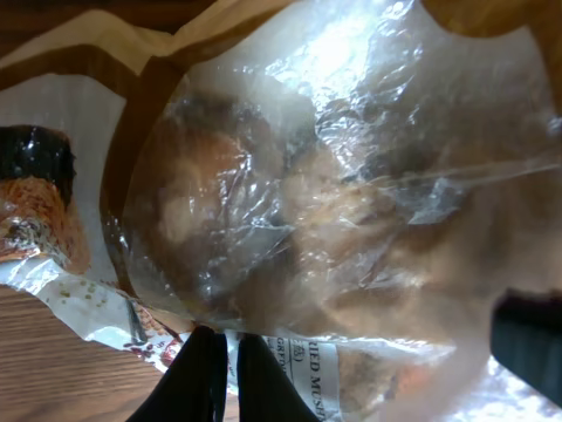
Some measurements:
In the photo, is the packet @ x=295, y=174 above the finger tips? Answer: Yes.
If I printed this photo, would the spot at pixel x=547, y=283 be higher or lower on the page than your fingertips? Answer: The spot at pixel x=547, y=283 is higher in the photo.
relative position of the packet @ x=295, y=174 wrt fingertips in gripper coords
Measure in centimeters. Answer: 1.6 cm right, 4.1 cm up and 1.2 cm forward, relative to the hand.
